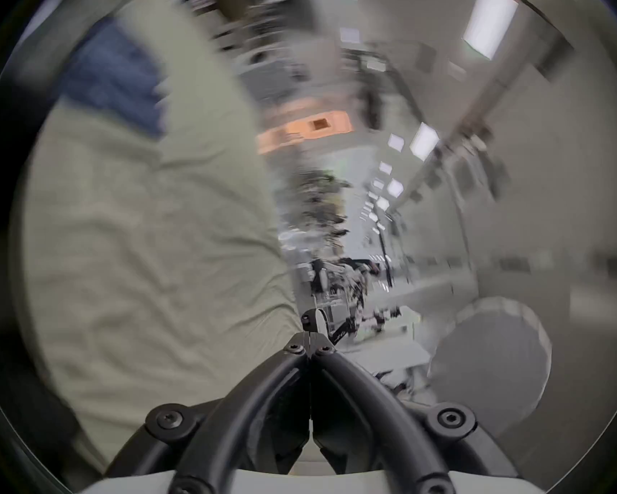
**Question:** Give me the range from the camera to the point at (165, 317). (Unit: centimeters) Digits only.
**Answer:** 30.9

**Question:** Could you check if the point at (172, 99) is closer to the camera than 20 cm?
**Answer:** Nope.

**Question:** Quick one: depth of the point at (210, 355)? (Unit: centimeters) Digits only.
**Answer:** 41.9

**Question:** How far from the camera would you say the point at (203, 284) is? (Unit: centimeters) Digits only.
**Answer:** 45.2

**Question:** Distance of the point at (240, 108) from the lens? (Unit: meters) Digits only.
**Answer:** 0.796

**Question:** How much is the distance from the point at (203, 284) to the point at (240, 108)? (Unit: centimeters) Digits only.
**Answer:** 83.0

